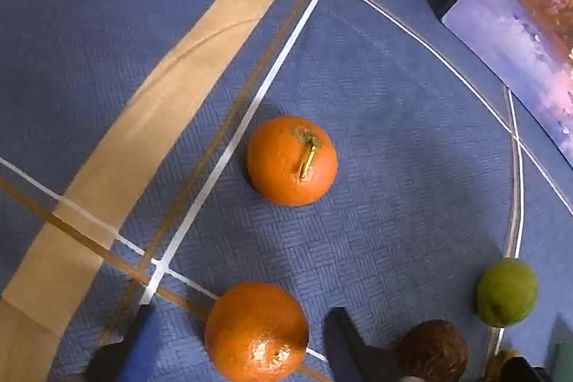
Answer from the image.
Which border of the image, right or left, is farther from the green fruit at (x=507, y=290)?
left
If only the left half of the picture were kept, would the green fruit at (x=507, y=290) be cropped out?
yes
